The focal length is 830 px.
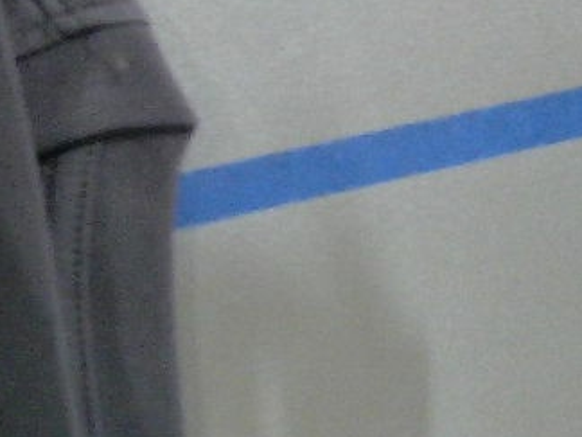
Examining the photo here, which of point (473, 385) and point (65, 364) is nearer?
point (65, 364)

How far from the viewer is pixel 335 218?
0.518 ft

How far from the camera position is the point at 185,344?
0.496 ft

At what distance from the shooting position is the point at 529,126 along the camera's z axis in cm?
16.9

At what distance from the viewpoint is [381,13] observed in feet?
0.516

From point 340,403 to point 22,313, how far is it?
0.205 ft

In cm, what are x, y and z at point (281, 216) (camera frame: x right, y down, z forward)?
(-0.2, 0.0, 15.5)

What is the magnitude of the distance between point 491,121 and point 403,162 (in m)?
0.020

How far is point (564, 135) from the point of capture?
6.77 inches

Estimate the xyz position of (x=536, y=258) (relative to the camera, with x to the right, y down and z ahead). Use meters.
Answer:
(0.049, 0.008, 0.172)

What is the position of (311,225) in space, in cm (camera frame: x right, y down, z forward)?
(0.4, 0.1, 15.7)

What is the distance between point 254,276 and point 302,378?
0.022 metres

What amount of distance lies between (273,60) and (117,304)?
0.052 m

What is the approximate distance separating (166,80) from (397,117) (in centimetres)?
4.6

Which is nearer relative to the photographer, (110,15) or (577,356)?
(110,15)

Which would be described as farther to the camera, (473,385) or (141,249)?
(473,385)

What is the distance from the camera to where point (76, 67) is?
137 mm

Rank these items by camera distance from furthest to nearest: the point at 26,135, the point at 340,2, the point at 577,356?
the point at 577,356
the point at 340,2
the point at 26,135

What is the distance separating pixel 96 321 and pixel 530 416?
9.0 centimetres

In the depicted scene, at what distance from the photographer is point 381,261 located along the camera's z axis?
162 millimetres

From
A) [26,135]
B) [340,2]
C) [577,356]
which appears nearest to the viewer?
[26,135]

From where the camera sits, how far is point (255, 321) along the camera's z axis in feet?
0.508

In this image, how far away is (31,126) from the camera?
0.135m
